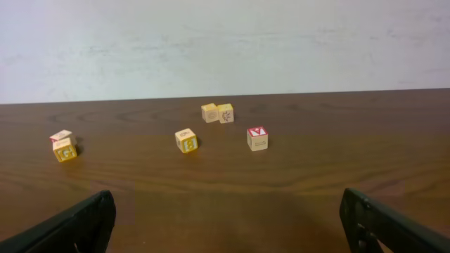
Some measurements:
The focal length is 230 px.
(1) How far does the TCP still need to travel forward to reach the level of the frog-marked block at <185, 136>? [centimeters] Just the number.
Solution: 28.0
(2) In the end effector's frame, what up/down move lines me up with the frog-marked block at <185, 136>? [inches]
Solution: 4.4 down
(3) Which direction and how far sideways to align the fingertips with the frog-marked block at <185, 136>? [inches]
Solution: 2.6 left
